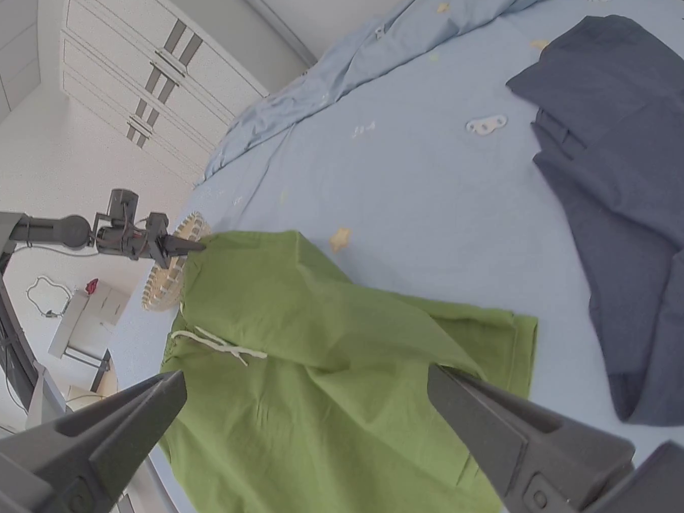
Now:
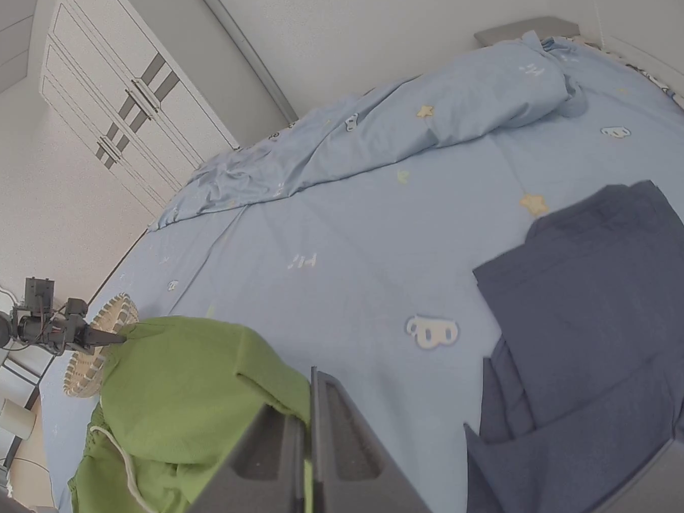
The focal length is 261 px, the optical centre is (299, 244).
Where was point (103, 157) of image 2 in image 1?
[134, 137]
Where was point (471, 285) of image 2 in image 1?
[506, 92]
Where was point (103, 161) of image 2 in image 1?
[135, 140]
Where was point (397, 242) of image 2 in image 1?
[441, 90]
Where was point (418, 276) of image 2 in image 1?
[464, 101]
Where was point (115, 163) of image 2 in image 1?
[147, 140]
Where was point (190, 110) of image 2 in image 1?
[217, 67]
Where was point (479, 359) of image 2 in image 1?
[527, 125]
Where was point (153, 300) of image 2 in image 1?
[221, 216]
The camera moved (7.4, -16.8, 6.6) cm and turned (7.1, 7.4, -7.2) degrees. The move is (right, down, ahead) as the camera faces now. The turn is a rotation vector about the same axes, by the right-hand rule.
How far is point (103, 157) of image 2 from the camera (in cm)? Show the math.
In image 1: (134, 137)
Lens distortion: too large to triangulate
Depth ≈ 187.6 cm
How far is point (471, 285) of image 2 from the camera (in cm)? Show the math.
In image 1: (506, 92)
Lens distortion: too large to triangulate
Depth ≈ 23.8 cm
